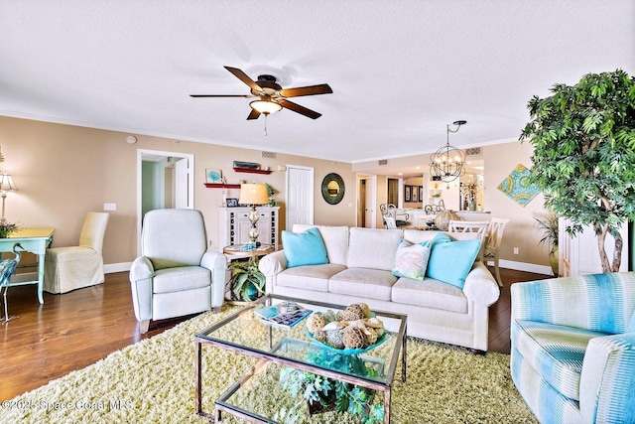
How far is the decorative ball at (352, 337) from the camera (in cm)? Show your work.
Opposite edges: (342, 338), (365, 338)
True span ~ 11.3 cm
Span in the image = 365 - 342 = 23 px
Focal length ~ 280 px
Distance from the camera = focal length * true span / span in the image = 280 * 11.3 / 23 = 137.6 cm
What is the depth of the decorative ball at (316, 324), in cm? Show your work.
Opposite edges: (306, 327), (324, 318)
True span ~ 10.5 cm
Span in the image = sqrt((324 - 306)**2 + (327 - 318)**2) = 20 px
Distance from the camera = focal length * true span / span in the image = 280 * 10.5 / 20 = 147.0 cm
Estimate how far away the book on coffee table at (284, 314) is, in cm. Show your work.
Opposite edges: (263, 323), (311, 310)
True span ~ 32.3 cm
Span in the image = sqrt((311 - 263)**2 + (323 - 310)**2) = 50 px
Distance from the camera = focal length * true span / span in the image = 280 * 32.3 / 50 = 180.9 cm
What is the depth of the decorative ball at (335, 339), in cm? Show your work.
Opposite edges: (336, 328), (336, 348)
True span ~ 10.1 cm
Span in the image = 348 - 328 = 20 px
Distance from the camera = focal length * true span / span in the image = 280 * 10.1 / 20 = 141.4 cm
